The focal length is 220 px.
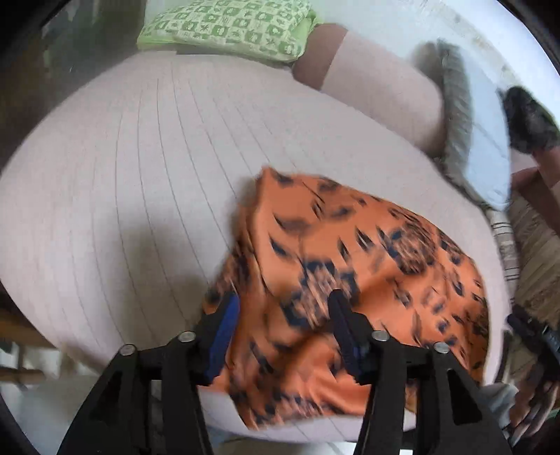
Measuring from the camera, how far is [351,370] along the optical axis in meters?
0.067

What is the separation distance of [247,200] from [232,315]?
0.164 metres

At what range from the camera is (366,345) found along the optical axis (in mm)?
67

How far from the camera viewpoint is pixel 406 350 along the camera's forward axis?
0.214 feet

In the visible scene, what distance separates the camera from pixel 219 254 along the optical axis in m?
0.200

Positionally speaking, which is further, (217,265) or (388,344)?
(217,265)

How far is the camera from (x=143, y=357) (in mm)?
61

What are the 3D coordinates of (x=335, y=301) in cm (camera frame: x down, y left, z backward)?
(3.3, -2.6, -9.7)

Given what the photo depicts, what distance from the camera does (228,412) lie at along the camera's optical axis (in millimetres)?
115

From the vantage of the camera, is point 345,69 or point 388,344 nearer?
point 388,344

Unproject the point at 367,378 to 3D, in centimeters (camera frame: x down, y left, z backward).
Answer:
(5.2, -3.2, -6.0)

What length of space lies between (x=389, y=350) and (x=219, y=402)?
0.132 m

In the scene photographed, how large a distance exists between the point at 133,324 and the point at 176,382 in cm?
13.6

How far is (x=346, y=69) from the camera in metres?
0.411

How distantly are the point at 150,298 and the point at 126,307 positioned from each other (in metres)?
0.026

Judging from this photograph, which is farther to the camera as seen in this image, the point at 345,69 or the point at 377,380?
the point at 345,69

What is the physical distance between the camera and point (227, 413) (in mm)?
114

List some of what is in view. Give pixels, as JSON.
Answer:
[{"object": "pink bed", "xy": [123, 175]}]
